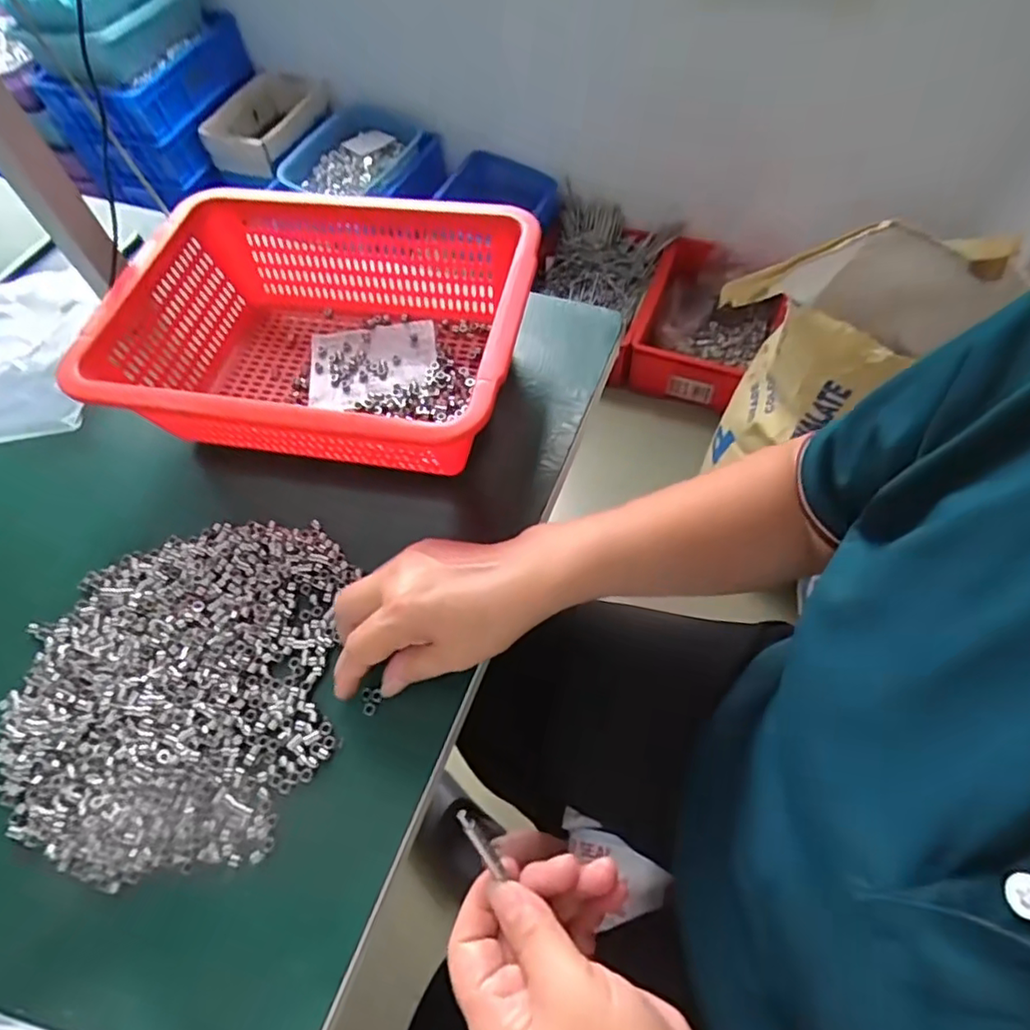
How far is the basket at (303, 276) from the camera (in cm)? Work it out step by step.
Edges: (102, 299), (513, 355)
Real span ≈ 32.3 cm
Span in pixels = sqrt((513 - 102)^2 + (355 - 299)^2) = 415 px
Focal length ≈ 610 px
Depth = focal length * real span / span in pixels = 610 * 32.3 / 415 = 47.5 cm
